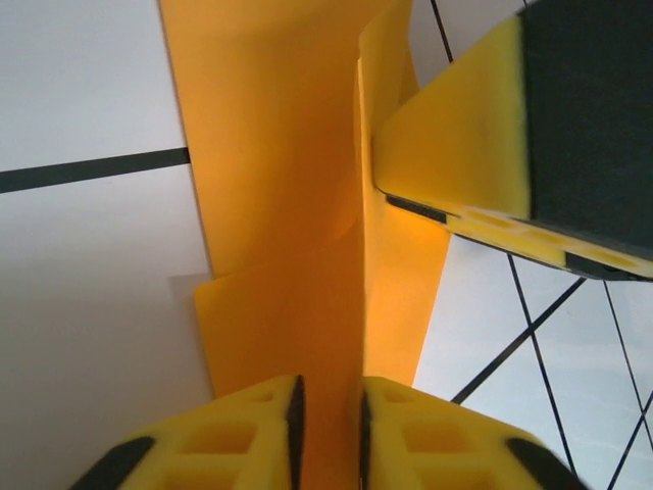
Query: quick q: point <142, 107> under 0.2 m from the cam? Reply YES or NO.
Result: YES
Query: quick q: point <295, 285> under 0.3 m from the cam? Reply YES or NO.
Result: YES
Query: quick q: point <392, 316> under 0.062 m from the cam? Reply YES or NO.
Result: NO
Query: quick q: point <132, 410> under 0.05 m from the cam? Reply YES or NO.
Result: NO
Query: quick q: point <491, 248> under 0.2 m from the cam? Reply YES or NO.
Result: YES
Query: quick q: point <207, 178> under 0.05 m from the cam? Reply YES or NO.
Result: NO
